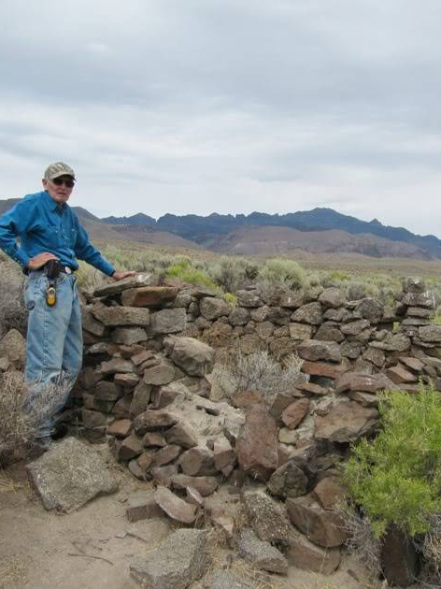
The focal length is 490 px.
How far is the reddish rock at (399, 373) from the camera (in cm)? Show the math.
Opposite edges: (391, 366), (414, 383)
Physical size ≈ 29.2 cm
Size in pixels = sqrt((414 - 391)^2 + (383 - 366)^2) = 29 px
Distance from the camera = focal length * physical size / size in pixels = 490 * 29.2 / 29 = 493.4 cm
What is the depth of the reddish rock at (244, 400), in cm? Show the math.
Opposite edges: (230, 402), (261, 397)
Physical size ≈ 34.5 cm
Size in pixels = sqrt((261 - 230)^2 + (402 - 397)^2) = 31 px
Distance from the camera = focal length * physical size / size in pixels = 490 * 34.5 / 31 = 545.3 cm
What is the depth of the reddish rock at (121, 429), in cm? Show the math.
Opposite edges: (107, 429), (131, 429)
Physical size ≈ 24.7 cm
Size in pixels = 131 - 107 = 24 px
Distance from the camera = focal length * physical size / size in pixels = 490 * 24.7 / 24 = 504.3 cm
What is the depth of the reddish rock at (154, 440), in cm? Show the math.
Opposite edges: (142, 440), (165, 440)
Physical size ≈ 21.9 cm
Size in pixels = 165 - 142 = 23 px
Distance from the camera = focal length * physical size / size in pixels = 490 * 21.9 / 23 = 466.6 cm
